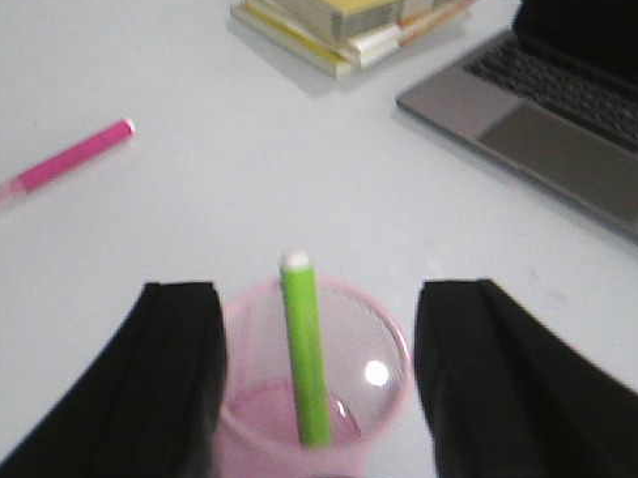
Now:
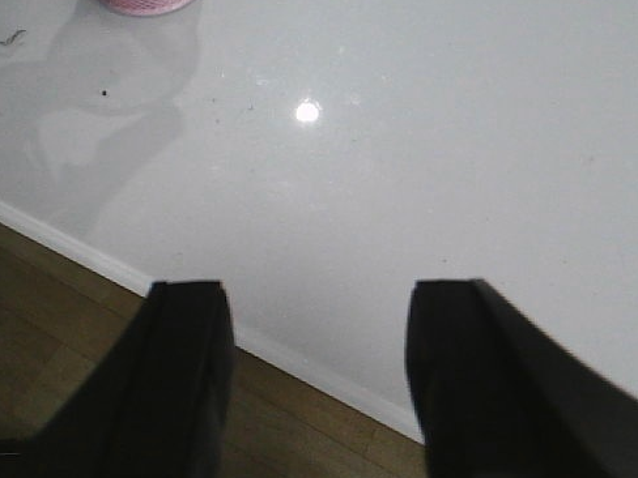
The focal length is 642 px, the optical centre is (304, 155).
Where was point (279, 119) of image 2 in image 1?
out of view
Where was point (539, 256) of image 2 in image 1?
out of view
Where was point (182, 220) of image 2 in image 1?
out of view
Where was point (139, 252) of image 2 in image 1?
out of view
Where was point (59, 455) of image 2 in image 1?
on the gripper
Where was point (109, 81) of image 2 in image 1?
out of view
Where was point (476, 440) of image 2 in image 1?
on the gripper
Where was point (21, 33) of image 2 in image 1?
out of view
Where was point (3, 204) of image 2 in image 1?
out of view
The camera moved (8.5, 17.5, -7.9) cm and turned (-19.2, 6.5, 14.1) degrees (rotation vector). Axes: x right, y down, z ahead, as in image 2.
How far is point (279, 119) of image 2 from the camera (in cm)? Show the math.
In image 1: out of view, so can't triangulate
Depth ≈ 38.9 cm
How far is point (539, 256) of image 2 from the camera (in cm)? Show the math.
In image 1: out of view, so can't triangulate
Depth ≈ 34.8 cm
